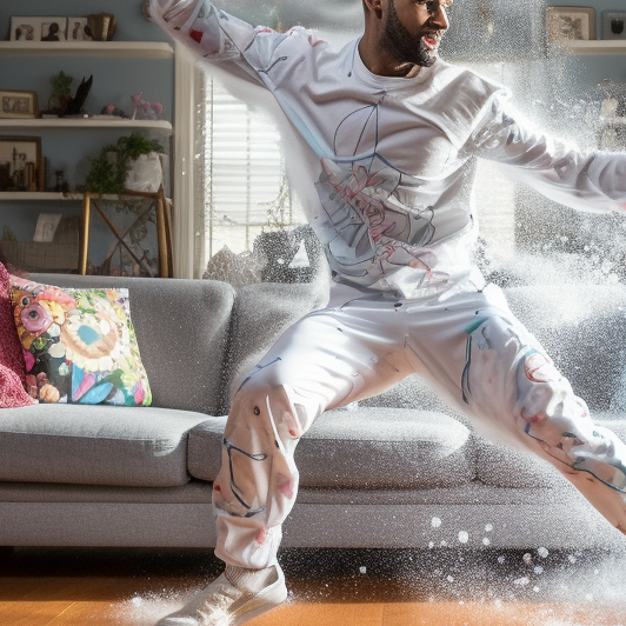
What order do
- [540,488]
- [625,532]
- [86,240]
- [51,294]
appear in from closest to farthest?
[625,532], [540,488], [51,294], [86,240]

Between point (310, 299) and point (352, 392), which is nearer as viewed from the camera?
point (352, 392)

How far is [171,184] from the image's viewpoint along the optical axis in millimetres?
6461

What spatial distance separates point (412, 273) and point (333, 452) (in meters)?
0.75

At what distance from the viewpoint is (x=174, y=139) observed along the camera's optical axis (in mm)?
6483

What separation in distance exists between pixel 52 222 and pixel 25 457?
404cm

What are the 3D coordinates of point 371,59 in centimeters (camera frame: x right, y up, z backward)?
(11, 48, -210)

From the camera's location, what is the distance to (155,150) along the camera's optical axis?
6.39 meters

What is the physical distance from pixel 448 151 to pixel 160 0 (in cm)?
61

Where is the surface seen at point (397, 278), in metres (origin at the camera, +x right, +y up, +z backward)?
(0.16, 0.07, -2.08)

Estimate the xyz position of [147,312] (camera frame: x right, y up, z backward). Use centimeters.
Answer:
(-49, 0, -339)

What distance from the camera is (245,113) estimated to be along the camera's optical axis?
638cm

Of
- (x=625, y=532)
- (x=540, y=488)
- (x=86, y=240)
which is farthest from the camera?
(x=86, y=240)

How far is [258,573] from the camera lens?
7.15ft

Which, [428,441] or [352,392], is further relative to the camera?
[428,441]

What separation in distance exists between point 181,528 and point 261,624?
0.50 metres

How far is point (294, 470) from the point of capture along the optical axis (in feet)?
6.57

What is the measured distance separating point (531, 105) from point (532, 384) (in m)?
4.88

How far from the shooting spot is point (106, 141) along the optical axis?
656cm

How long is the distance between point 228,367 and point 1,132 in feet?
12.4

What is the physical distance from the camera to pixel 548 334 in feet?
10.4

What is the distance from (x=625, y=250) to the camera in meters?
5.91

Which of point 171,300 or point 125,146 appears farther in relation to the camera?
point 125,146
